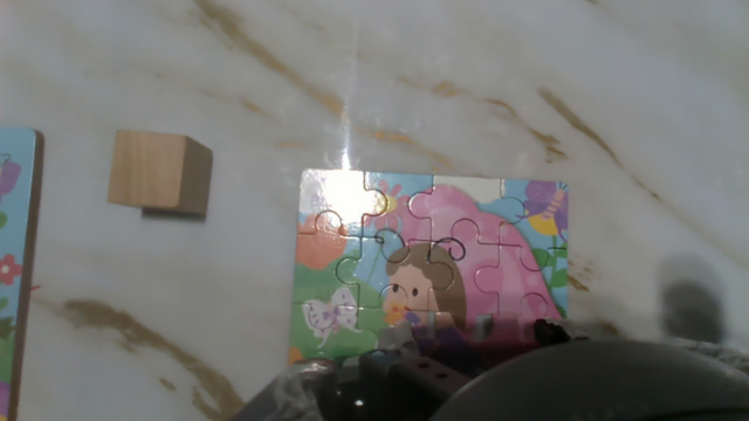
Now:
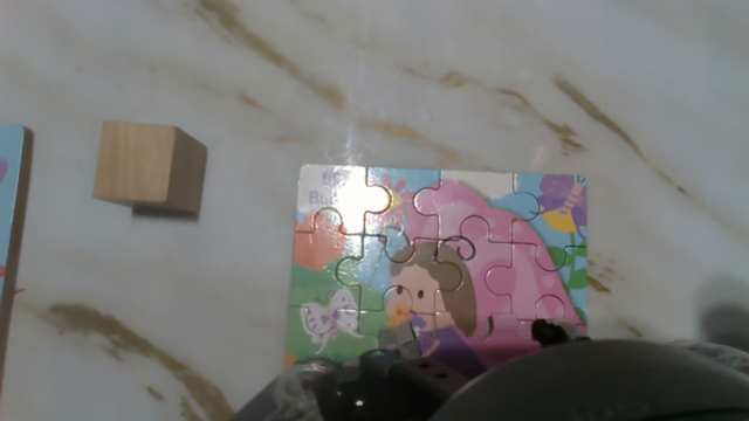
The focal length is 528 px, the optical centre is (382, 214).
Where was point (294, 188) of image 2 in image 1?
[296, 192]
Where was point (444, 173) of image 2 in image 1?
[436, 178]
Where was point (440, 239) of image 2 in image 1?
[433, 240]
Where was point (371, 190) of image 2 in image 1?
[368, 193]
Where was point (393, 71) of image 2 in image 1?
[390, 81]
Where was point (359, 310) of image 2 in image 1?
[358, 307]
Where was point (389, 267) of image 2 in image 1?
[385, 266]
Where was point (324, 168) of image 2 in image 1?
[325, 173]
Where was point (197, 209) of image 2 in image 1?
[204, 211]
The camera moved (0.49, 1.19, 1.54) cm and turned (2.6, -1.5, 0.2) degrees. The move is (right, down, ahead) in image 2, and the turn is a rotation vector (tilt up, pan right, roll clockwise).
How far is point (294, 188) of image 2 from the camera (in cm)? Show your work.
Match in image 1: (296, 192)
Lens distortion: small
With the camera's turn undone = (296, 192) rotated by (-2.6, 1.5, -0.2) degrees = (310, 216)
Parallax in y = 216 - 188 = 28 px
Pixels from centre = 216 - 214 = 2 px
Depth = (focal length × move down - pixels from centre × move ahead) / parallax = (528 × 1.19 - 2 × 1.54) / 28 = (628.32 - 3.08) / 28 = 625.24 / 28 = 22.3 cm
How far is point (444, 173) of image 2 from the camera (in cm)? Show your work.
Match in image 1: (436, 178)
Lens distortion: small
With the camera's turn undone = (436, 178) rotated by (-2.6, 1.5, -0.2) degrees = (450, 202)
Parallax in y = 202 - 173 = 29 px
Pixels from centre = 202 - 214 = -12 px
Depth = (focal length × move down - pixels from centre × move ahead) / parallax = (528 × 1.19 - (-12) × 1.54) / 29 = (628.32 - (-18.48)) / 29 = 646.8 / 29 = 22.3 cm
